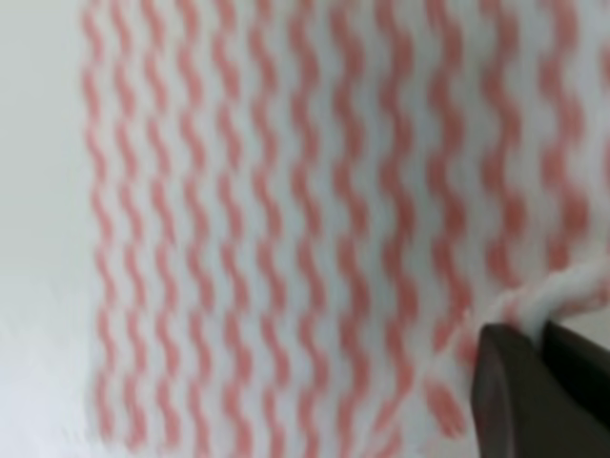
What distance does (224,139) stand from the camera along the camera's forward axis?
0.191m

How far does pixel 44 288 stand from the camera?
0.766ft

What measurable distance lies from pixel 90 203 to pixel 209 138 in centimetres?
5.9

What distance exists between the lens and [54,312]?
0.761 ft

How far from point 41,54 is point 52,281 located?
0.089 meters

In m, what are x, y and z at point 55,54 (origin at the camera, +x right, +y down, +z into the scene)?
(-0.092, -0.074, 0.225)

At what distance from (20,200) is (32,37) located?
0.213 feet

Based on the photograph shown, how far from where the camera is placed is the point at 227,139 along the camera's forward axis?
0.190 m

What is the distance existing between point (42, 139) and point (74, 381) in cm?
9.6

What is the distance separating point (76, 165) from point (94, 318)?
5.9 centimetres

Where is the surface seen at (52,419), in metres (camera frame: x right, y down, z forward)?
(-0.097, 0.070, 0.235)

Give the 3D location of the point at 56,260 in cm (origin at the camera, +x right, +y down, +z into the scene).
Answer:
(-9.3, 0.6, 22.9)

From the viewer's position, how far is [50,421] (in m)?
0.236

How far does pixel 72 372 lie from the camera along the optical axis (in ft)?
0.751

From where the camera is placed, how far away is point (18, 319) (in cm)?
24.1

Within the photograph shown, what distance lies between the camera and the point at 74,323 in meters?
0.227

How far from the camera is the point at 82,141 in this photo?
8.68 inches
